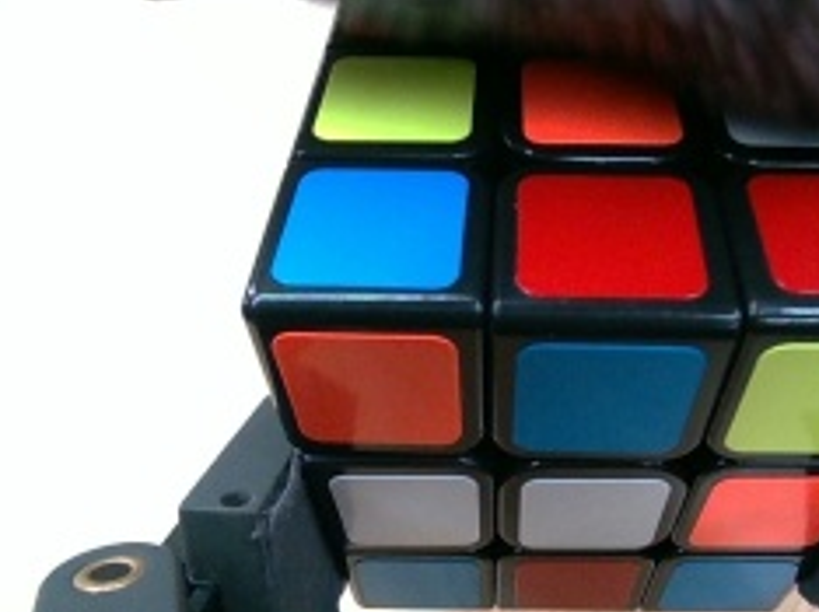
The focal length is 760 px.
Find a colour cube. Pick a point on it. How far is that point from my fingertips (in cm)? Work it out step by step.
Where the fingertips would meet: pixel (558, 459), depth ≈ 11.2 cm
Colour cube: pixel (617, 312), depth ≈ 6.3 cm
Forward = object depth - fingertip depth = 6.3 - 11.2 = -4.9 cm
Right of the fingertips ≈ 0.0 cm
Down from the fingertips ≈ -1.5 cm
Distance = sqrt(forward^2 + right^2 + down^2) = sqrt((-4.9)^2 + 0.0^2 + (-1.5)^2) = 5.1 cm
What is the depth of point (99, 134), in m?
0.314
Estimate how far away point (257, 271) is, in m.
0.065
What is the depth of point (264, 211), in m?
0.263
